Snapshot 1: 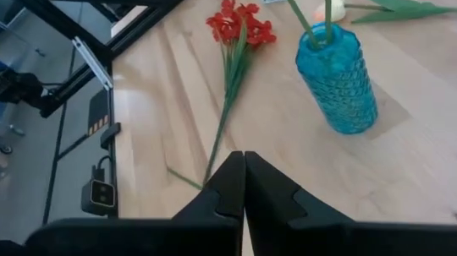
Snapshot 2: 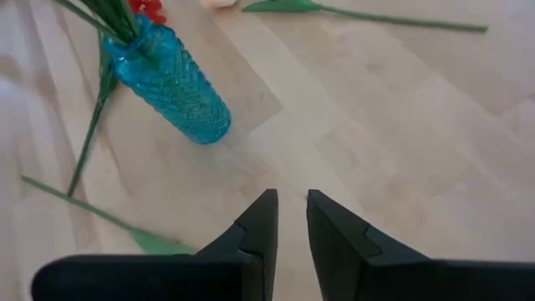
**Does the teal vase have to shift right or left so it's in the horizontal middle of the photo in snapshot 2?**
right

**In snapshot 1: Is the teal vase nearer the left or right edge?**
right

